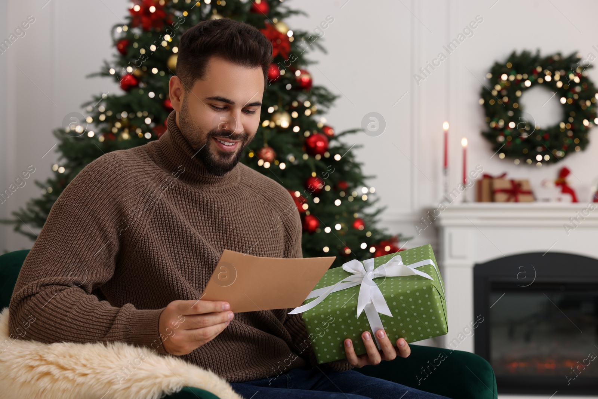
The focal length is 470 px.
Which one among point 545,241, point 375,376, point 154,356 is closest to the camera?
point 154,356

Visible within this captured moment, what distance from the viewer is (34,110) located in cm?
307

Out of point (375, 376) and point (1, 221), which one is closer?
point (375, 376)

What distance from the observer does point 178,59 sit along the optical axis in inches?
46.9

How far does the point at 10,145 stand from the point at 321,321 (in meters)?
2.81

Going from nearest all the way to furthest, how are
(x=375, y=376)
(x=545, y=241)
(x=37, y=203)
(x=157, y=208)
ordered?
1. (x=157, y=208)
2. (x=375, y=376)
3. (x=37, y=203)
4. (x=545, y=241)

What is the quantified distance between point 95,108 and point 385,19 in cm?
193

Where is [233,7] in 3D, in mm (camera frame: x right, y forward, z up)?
(-305, 2207, 897)

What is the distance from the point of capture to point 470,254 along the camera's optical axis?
2859 millimetres

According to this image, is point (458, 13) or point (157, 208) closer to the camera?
point (157, 208)

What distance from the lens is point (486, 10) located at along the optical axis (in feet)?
10.2

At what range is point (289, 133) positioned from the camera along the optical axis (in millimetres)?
2193

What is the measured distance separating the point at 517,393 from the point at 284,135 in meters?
2.16

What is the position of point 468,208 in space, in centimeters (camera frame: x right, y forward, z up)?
(101, 283, -6)

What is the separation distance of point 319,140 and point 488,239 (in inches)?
53.8

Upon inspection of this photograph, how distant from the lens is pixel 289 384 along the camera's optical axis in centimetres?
112

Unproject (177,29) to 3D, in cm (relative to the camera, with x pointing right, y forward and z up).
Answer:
(-56, 219, 79)

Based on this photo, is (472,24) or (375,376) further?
(472,24)

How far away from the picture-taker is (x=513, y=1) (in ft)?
10.1

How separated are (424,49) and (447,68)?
195 mm

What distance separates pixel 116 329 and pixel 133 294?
0.18 m

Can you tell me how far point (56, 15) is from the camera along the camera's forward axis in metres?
3.04

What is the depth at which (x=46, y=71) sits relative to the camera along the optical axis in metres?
3.05
